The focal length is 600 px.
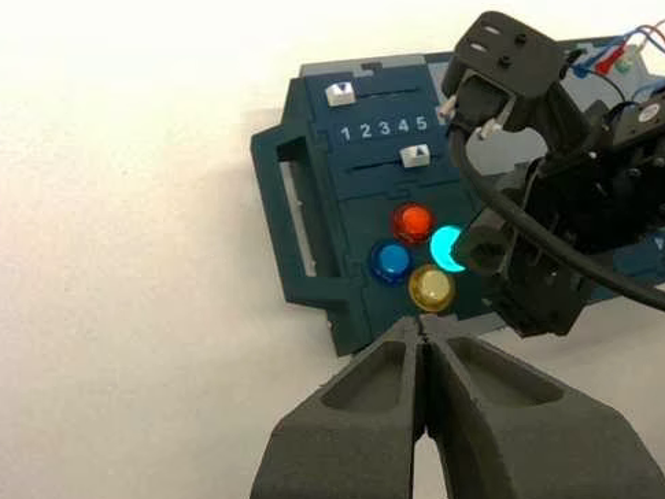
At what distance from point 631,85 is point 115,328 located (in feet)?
1.513

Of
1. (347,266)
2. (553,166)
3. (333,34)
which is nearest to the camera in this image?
(553,166)

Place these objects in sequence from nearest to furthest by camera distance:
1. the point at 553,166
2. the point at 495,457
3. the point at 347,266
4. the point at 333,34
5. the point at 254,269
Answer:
the point at 495,457 < the point at 553,166 < the point at 347,266 < the point at 254,269 < the point at 333,34

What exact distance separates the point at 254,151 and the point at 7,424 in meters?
0.251

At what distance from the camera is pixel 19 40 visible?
0.497m

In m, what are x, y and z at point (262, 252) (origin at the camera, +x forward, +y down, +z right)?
(0.485, 0.002, -0.055)

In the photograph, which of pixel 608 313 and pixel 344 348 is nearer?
pixel 344 348

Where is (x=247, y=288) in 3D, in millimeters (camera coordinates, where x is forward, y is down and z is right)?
(476, 30, -66)

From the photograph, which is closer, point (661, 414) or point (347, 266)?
point (347, 266)

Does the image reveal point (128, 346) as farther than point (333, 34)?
No

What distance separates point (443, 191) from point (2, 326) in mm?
329

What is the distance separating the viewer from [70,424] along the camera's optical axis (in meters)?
0.430

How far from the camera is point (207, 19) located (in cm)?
53.2

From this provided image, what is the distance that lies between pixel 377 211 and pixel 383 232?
1.5 cm

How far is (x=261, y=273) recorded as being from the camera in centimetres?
48.1

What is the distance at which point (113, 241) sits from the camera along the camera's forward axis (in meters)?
0.467

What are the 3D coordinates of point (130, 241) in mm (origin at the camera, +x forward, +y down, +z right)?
(469, -6, -153)

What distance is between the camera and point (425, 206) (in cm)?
42.4

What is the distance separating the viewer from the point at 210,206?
48.7 cm

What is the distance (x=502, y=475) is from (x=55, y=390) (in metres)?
0.425

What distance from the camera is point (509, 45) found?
0.881ft

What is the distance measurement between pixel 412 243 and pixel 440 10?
293mm

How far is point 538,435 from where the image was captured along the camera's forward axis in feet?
0.256
